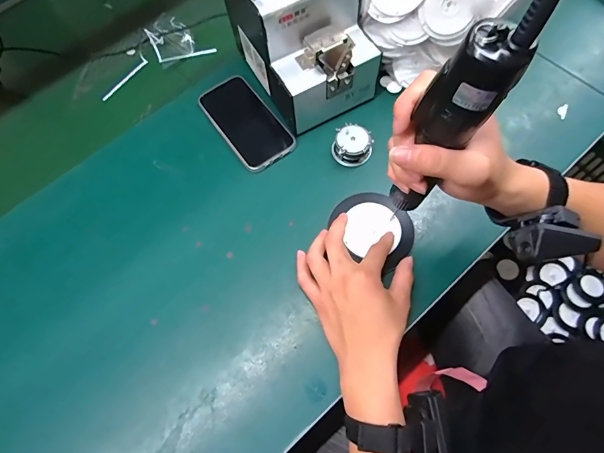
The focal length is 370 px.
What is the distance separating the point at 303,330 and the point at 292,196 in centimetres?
16.2

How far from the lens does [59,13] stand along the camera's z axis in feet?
2.54

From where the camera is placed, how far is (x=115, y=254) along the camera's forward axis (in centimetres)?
44.5

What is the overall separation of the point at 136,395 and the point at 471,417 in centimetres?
35.6

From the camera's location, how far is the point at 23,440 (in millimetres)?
371

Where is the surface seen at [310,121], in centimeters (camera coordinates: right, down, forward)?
(1.1, -13.9, 49.5)

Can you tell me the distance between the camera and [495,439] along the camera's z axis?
33.1 cm

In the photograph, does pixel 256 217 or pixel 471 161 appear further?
pixel 256 217

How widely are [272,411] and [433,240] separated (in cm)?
25.9

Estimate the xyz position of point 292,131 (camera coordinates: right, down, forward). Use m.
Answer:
(-0.012, -0.124, 0.487)

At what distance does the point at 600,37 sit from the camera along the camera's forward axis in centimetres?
54.1

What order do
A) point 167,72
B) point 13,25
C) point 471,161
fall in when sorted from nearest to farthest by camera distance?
point 471,161 < point 167,72 < point 13,25

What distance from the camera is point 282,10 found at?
1.297 feet

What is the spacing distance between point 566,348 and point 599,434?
4.57 inches

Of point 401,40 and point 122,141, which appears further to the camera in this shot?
point 122,141

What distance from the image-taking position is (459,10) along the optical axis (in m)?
0.42

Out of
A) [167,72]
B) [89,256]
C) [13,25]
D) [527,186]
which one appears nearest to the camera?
[527,186]

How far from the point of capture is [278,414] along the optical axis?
380 millimetres

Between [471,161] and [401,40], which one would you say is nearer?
[471,161]

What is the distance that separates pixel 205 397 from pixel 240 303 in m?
0.10

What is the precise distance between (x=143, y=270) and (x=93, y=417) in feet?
0.51

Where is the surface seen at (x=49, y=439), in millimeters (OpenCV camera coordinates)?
(-252, 213, 373)

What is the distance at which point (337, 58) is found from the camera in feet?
1.42
